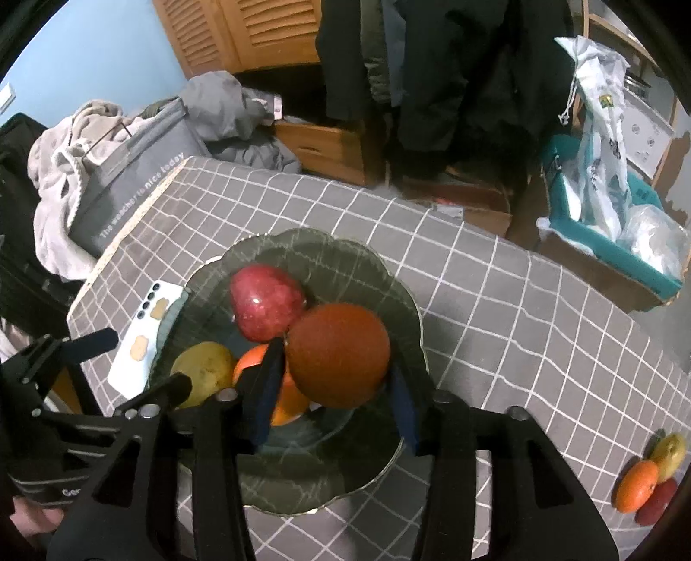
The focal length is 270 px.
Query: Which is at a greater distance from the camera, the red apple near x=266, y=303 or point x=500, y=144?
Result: Point x=500, y=144.
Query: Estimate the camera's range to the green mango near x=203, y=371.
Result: 18.6 cm.
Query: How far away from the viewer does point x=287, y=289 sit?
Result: 20.7 cm.
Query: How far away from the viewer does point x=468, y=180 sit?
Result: 62.5 cm.
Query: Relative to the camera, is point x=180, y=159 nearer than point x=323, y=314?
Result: No.
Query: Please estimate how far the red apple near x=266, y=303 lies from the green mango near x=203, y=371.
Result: 7.7 cm.
